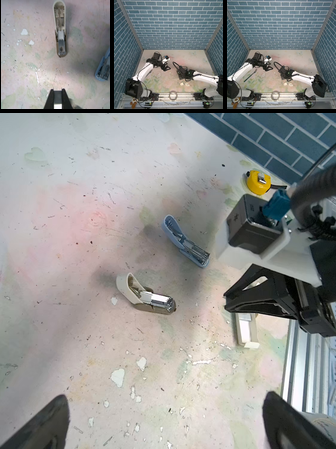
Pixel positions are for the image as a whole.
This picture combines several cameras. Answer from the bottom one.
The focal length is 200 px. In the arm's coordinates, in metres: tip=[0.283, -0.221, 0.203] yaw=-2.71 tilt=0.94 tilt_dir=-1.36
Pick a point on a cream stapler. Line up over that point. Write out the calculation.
Cream stapler: at (146, 297)
Going straight down, the gripper lands at: (120, 394)
Offset right in the image ≈ 0.026 m
Offset up in the image ≈ 0.119 m
Image right, in the arm's axes = (cos(yaw), sin(yaw)) = (cos(-2.71), sin(-2.71)) = (-0.908, -0.418)
Image up, in the arm's axes = (-sin(yaw), cos(yaw)) = (0.418, -0.908)
Move = offset right × image right + offset up × image up = 0.026 × (-0.908, -0.418) + 0.119 × (0.418, -0.908) = (0.026, -0.119) m
New position = tip + move = (0.283, -0.221) + (0.026, -0.119) = (0.309, -0.340) m
Distance to move = √(0.026² + (-0.119)²) = 0.122 m
Lined up to begin with (within 0.02 m)? 0.122 ≥ 0.02, so no
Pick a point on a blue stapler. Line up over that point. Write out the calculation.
Blue stapler: at (185, 241)
Going straight down, the gripper lands at: (120, 394)
Offset right in the image ≈ 0.095 m
Offset up in the image ≈ 0.229 m
Image right, in the arm's axes = (cos(yaw), sin(yaw)) = (cos(-2.71), sin(-2.71)) = (-0.908, -0.418)
Image up, in the arm's axes = (-sin(yaw), cos(yaw)) = (0.418, -0.908)
Move = offset right × image right + offset up × image up = 0.095 × (-0.908, -0.418) + 0.229 × (0.418, -0.908) = (0.009, -0.248) m
New position = tip + move = (0.283, -0.221) + (0.009, -0.248) = (0.292, -0.469) m
Distance to move = √(0.009² + (-0.248)²) = 0.248 m
Lined up to begin with (within 0.02 m)? 0.248 ≥ 0.02, so no
